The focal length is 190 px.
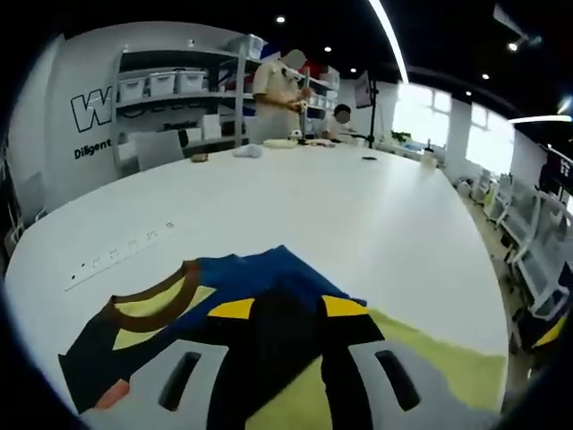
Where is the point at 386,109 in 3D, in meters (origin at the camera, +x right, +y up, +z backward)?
(2.725, 2.991, -4.310)

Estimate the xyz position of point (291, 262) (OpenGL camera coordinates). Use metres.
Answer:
(0.001, -0.059, -0.233)

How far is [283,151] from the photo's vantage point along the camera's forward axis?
961 mm

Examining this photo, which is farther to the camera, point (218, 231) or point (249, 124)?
point (249, 124)

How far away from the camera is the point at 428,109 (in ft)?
11.738

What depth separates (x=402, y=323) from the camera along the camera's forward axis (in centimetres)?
15.4

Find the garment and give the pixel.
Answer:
(242, 296)

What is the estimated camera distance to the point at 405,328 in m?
0.149

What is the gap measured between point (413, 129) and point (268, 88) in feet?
15.430

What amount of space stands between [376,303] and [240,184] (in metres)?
0.429

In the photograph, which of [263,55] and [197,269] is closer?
[197,269]

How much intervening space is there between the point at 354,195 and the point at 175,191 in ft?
1.559

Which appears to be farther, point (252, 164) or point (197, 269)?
point (252, 164)

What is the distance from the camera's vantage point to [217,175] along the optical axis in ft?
1.866

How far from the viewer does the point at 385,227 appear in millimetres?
335

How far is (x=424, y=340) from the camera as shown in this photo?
0.424 ft

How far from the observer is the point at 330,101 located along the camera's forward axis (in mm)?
3915

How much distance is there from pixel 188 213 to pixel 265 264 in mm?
216
